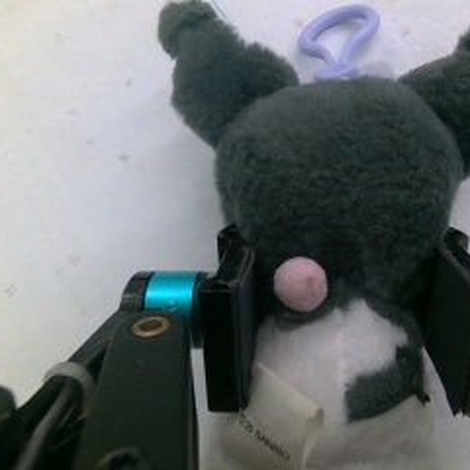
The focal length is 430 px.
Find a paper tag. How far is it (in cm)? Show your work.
Pixel: (271, 435)
Edge pixels: (245, 409), (314, 442)
Span in the image = sqrt((314 - 245)**2 + (442 - 409)**2) = 76 px
Actual span ~ 1.4 cm
Distance = focal length * actual span / span in the image = 430 * 1.4 / 76 = 7.9 cm
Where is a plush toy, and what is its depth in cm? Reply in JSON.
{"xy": [347, 153], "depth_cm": 7.8}
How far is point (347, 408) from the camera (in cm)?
7.5
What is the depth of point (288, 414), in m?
0.07
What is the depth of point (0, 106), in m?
0.17
